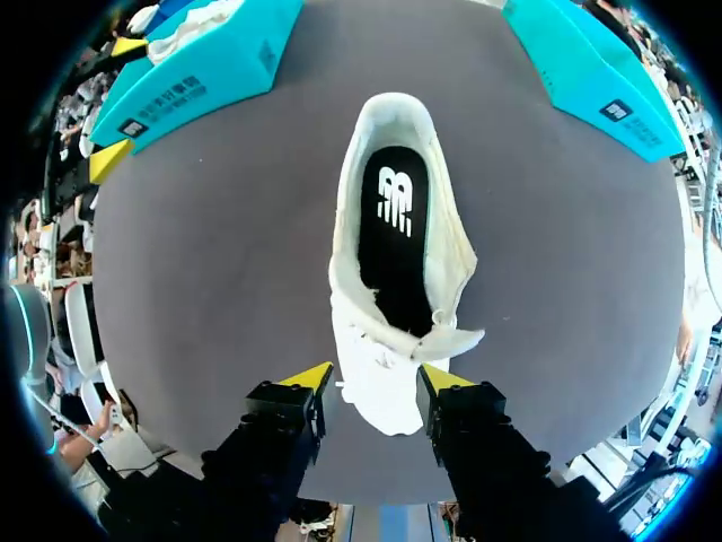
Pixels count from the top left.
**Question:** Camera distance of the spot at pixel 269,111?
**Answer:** 227 mm

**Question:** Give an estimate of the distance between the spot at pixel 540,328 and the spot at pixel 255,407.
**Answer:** 297 mm

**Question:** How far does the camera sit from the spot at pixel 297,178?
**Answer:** 233 mm

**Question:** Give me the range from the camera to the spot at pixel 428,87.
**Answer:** 219 mm

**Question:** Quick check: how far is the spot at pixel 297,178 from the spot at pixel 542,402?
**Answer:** 431 mm

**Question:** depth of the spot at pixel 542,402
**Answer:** 244 mm

